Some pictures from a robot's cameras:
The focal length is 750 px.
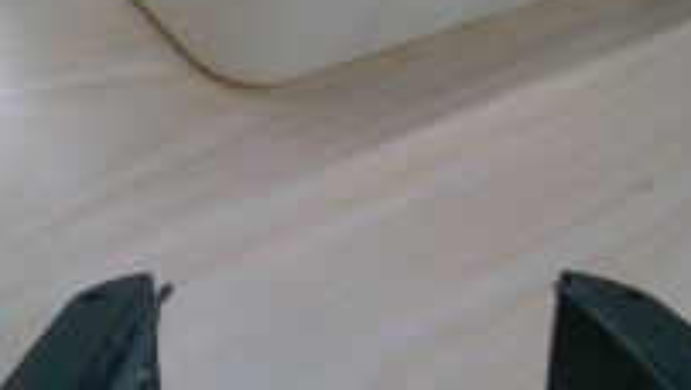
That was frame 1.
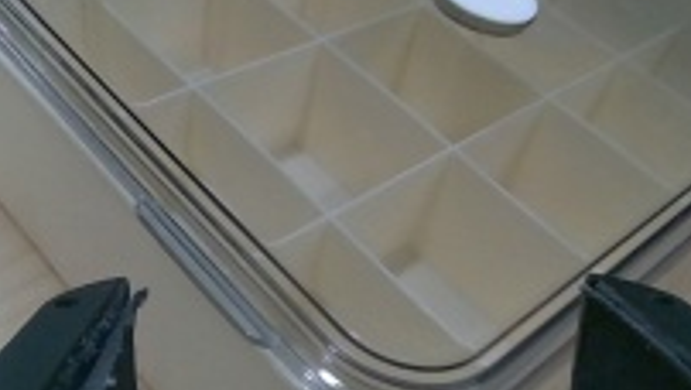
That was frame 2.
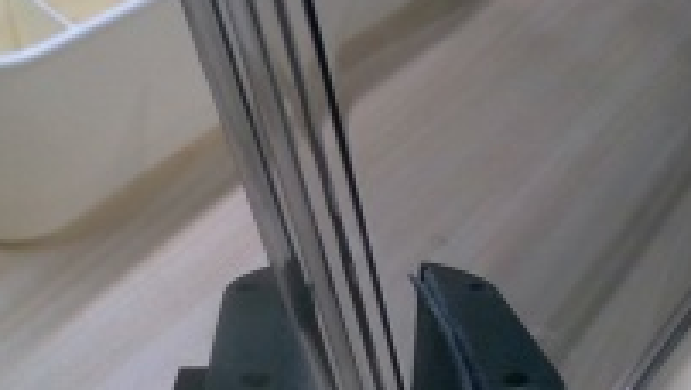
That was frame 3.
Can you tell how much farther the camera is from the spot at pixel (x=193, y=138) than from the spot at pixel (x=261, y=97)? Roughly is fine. by 0.19 m
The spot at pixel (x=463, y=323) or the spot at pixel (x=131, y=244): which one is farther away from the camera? Farther: the spot at pixel (x=131, y=244)
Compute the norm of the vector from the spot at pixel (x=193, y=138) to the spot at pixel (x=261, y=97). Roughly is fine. Somewhere around 0.20 m.
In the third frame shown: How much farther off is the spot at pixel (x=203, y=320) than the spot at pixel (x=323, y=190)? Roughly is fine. Just about 0.15 m.
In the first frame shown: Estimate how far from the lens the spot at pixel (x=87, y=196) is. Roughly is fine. Its depth is about 0.19 m.
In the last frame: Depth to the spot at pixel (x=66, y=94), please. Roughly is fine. Roughly 0.19 m.
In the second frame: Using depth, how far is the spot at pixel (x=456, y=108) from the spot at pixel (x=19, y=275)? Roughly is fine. approx 0.18 m
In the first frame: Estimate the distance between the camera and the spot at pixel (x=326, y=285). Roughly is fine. I'd say 0.19 m.
